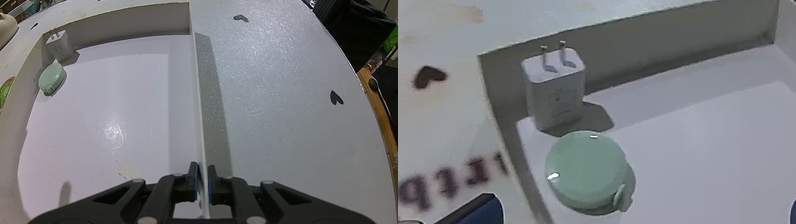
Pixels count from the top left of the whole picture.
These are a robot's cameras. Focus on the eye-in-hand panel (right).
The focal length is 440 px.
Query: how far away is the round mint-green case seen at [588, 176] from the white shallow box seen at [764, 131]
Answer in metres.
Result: 0.139 metres
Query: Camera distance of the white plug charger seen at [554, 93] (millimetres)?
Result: 271 millimetres
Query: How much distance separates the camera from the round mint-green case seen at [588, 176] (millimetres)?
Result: 253 millimetres
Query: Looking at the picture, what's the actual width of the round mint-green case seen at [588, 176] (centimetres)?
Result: 5.1 centimetres
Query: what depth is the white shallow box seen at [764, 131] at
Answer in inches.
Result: 12.5 inches
